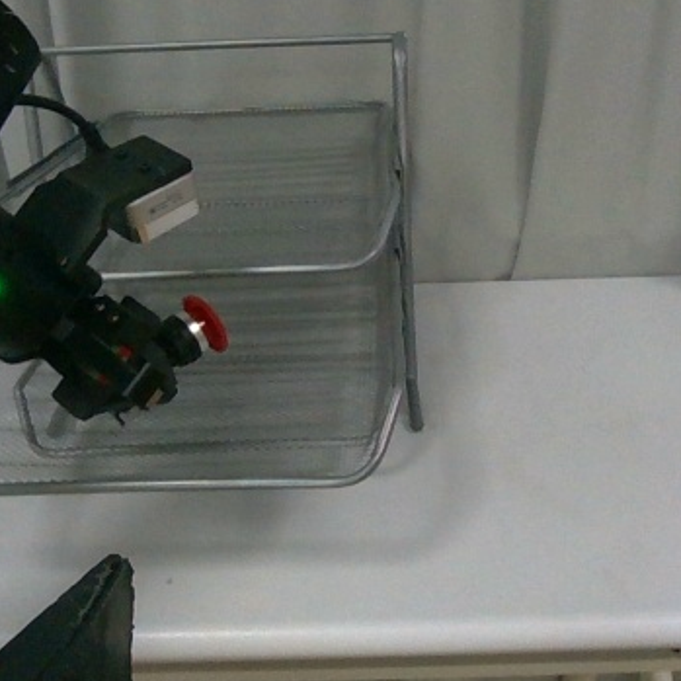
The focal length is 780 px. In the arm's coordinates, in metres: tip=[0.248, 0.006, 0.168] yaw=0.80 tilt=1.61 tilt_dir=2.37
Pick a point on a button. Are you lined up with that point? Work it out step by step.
Button: at (201, 322)
Going straight down, the gripper lands: below the picture
Error right in the picture ≈ -0.093 m
Error up in the picture ≈ 0.304 m
Picture right, in the arm's axes = (cos(yaw), sin(yaw)) = (cos(0.80), sin(0.80)) = (0.697, 0.717)
Picture up, in the arm's axes = (-sin(yaw), cos(yaw)) = (-0.717, 0.697)
Move = error right × picture right + error up × picture up = -0.093 × (0.697, 0.717) + 0.304 × (-0.717, 0.697) = (-0.283, 0.145) m
Goal = tip + move = (0.248, 0.006) + (-0.283, 0.145) = (-0.035, 0.151) m
Length of the move = √((-0.283)² + 0.145²) = 0.318 m
Lined up (within 0.02 m)? 0.318 ≥ 0.02, so no
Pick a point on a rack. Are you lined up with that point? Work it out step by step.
Rack: at (399, 198)
Going straight down, the gripper lands: below the picture
Error right in the picture ≈ 0.017 m
Error up in the picture ≈ 0.412 m
Picture right, in the arm's axes = (cos(yaw), sin(yaw)) = (cos(0.80), sin(0.80)) = (0.697, 0.717)
Picture up, in the arm's axes = (-sin(yaw), cos(yaw)) = (-0.717, 0.697)
Move = error right × picture right + error up × picture up = 0.017 × (0.697, 0.717) + 0.412 × (-0.717, 0.697) = (-0.284, 0.299) m
Goal = tip + move = (0.248, 0.006) + (-0.284, 0.299) = (-0.036, 0.305) m
Length of the move = √((-0.284)² + 0.299²) = 0.412 m
Lined up (within 0.02 m)? 0.412 ≥ 0.02, so no
